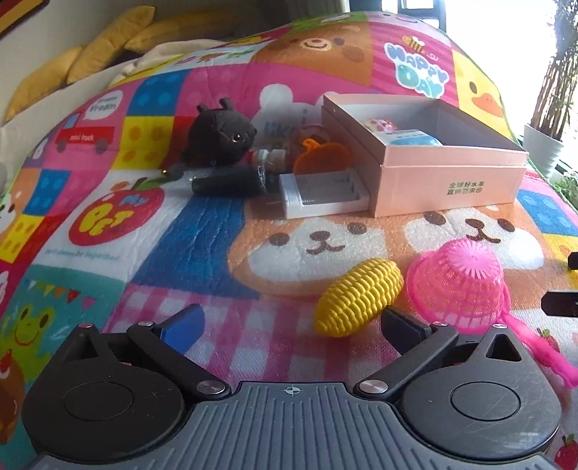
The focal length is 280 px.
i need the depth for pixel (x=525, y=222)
Roughly 0.219 m
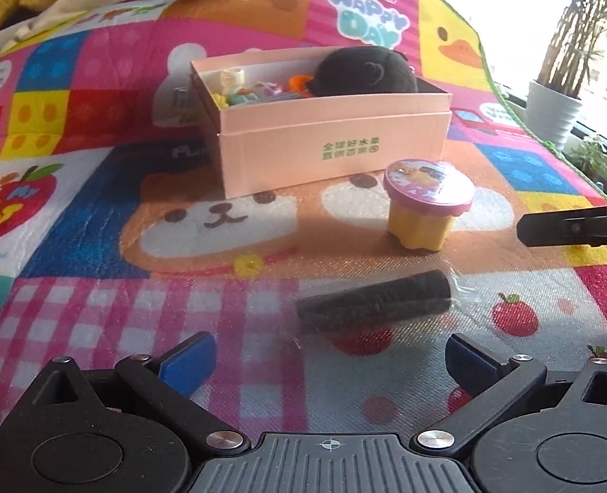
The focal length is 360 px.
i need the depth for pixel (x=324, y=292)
Roughly 0.187 m
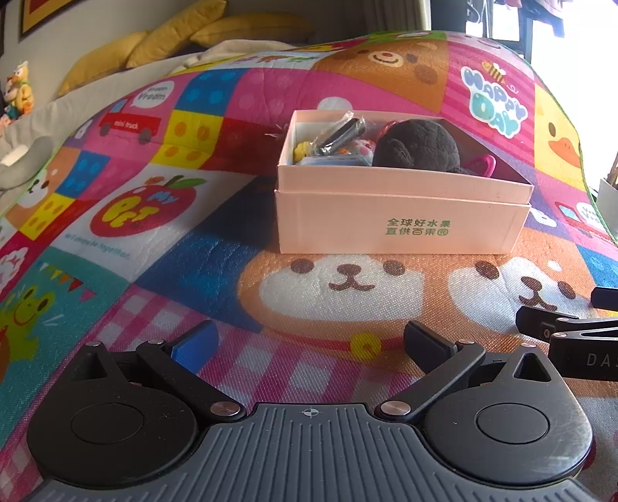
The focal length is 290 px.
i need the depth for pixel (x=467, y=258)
Roughly 0.203 m
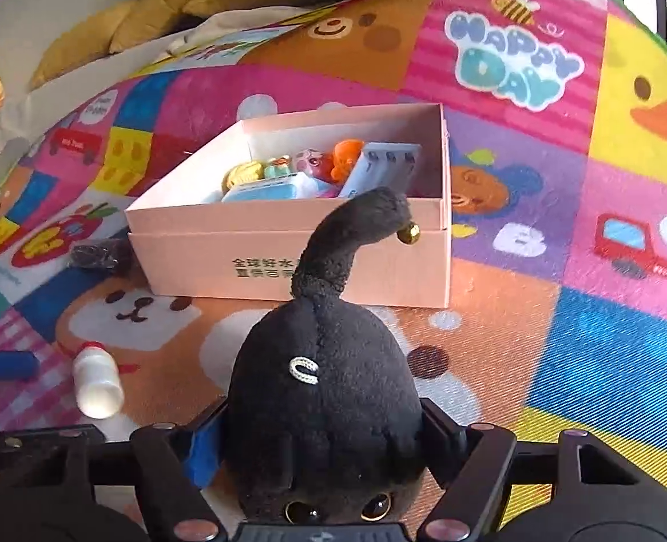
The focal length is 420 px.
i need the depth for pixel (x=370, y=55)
Roughly 0.394 m
